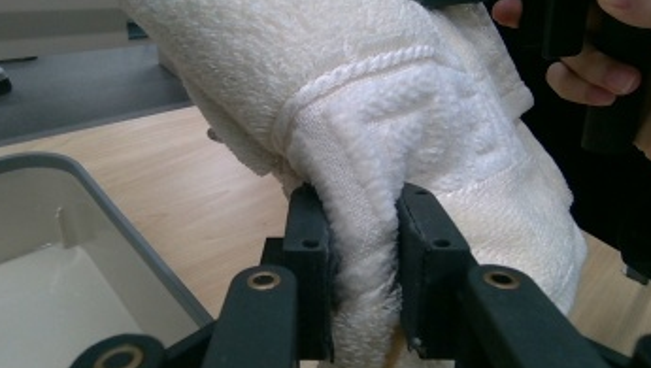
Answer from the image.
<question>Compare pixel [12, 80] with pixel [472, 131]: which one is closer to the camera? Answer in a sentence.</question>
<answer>Pretty sure it's pixel [472, 131].</answer>
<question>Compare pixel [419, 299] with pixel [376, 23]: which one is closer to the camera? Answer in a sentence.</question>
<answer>Pretty sure it's pixel [419, 299].</answer>
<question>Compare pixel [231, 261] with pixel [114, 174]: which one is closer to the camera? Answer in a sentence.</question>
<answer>Pretty sure it's pixel [231, 261].</answer>
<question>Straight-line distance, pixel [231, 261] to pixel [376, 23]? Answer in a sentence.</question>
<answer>That's roughly 29.8 cm.</answer>
